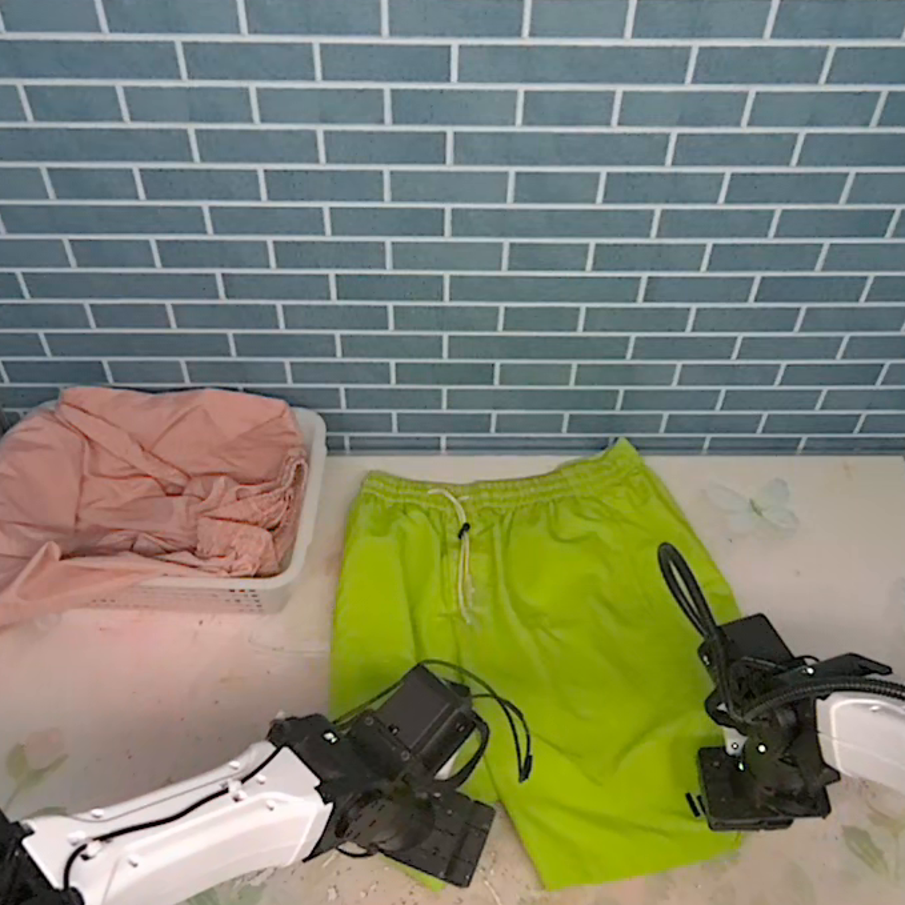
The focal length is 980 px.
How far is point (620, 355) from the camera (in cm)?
117.3
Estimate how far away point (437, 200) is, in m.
1.018
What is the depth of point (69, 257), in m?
1.074
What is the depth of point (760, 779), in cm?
78.0
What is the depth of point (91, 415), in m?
1.149
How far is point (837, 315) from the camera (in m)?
1.125
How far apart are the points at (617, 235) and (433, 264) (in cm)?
19.9
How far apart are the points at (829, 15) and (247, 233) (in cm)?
59.5
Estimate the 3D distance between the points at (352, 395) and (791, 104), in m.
0.578
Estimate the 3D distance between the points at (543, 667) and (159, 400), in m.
0.552
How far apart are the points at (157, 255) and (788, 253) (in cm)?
68.5
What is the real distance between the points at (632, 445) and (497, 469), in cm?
17.1
